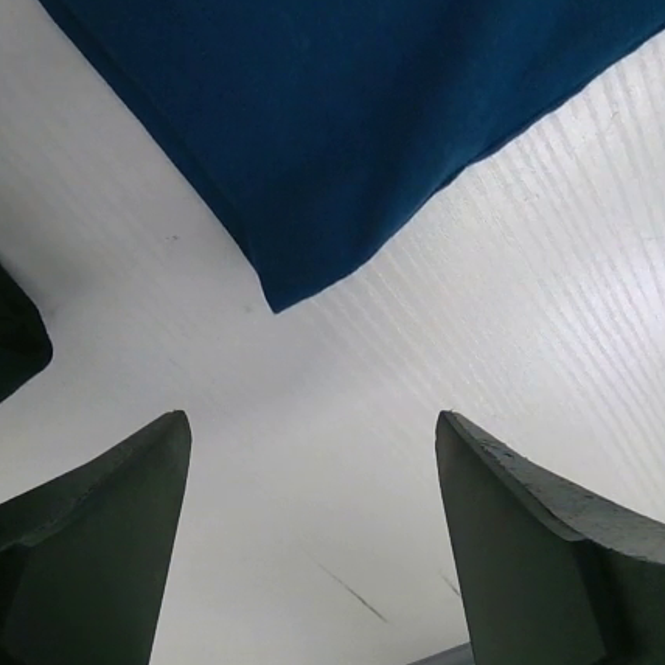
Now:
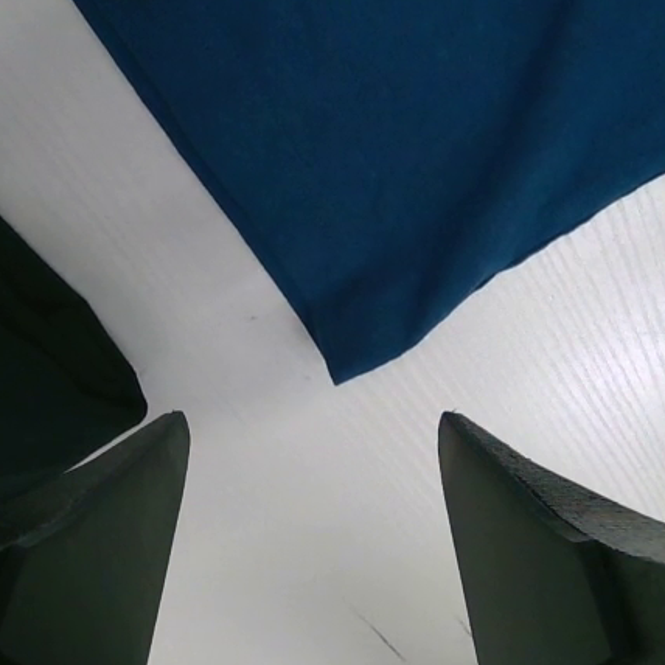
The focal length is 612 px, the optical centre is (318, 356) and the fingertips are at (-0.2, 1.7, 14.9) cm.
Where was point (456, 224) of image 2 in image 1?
[412, 101]
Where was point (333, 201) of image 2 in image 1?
[257, 79]
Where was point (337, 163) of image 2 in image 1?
[258, 27]
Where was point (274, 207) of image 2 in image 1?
[184, 92]
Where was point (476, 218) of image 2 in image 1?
[437, 91]
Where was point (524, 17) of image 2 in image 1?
out of view
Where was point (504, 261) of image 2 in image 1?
[475, 149]
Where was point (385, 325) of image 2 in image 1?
[332, 237]
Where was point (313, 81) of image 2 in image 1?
out of view
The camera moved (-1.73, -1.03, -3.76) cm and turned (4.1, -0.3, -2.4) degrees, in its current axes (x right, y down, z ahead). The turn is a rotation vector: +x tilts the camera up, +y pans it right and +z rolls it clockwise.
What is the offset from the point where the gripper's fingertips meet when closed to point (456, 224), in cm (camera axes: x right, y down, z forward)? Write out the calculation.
Match in image 1: (412, 101)
Lens distortion: small
Without the rotation = (412, 101) rotated by (-4.1, 0.3, 2.4) degrees = (422, 155)
Disparity in y = 155 - 224 = -69 px
Pixels from centre = 155 - 356 = -201 px
Depth = (focal length * move down - pixels from centre * move ahead) / disparity = (612 * (-1.03) - (-201) * (-3.76)) / (-69) = (-630.36 - 755.76) / (-69) = -1386.12 / (-69) = 20.1 cm
Right of the camera = (x - centre x) * depth / focal length = (456 - 318) * 20.1 / 612 = 4.5 cm
Down from the camera = (y - centre y) * depth / focal length = (224 - 356) * 20.1 / 612 = -4.3 cm
Offset = (right, down, depth) - fingertips = (4.5, -4.3, 20.1) - (-0.2, 1.7, 14.9) = (4.7, -6.0, 5.2) cm
Between the fingers? no
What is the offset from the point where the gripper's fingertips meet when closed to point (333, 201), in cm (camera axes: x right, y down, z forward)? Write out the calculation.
Match in image 1: (257, 79)
Lens distortion: small
Without the rotation = (257, 79) rotated by (-4.1, 0.3, 2.4) degrees = (272, 128)
Disparity in y = 128 - 201 = -73 px
Pixels from centre = 128 - 356 = -228 px
Depth = (focal length * move down - pixels from centre * move ahead) / disparity = (612 * (-1.03) - (-228) * (-3.76)) / (-73) = (-630.36 - 857.28) / (-73) = -1487.64 / (-73) = 20.4 cm
Right of the camera = (x - centre x) * depth / focal length = (333 - 318) * 20.4 / 612 = 0.5 cm
Down from the camera = (y - centre y) * depth / focal length = (201 - 356) * 20.4 / 612 = -5.2 cm
Offset = (right, down, depth) - fingertips = (0.5, -5.2, 20.4) - (-0.2, 1.7, 14.9) = (0.7, -6.9, 5.5) cm
Between the fingers? no
